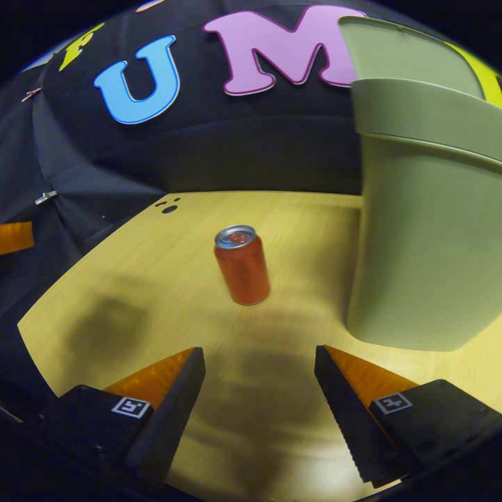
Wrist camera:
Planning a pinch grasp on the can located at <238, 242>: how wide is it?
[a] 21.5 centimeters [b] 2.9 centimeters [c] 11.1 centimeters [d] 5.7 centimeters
d
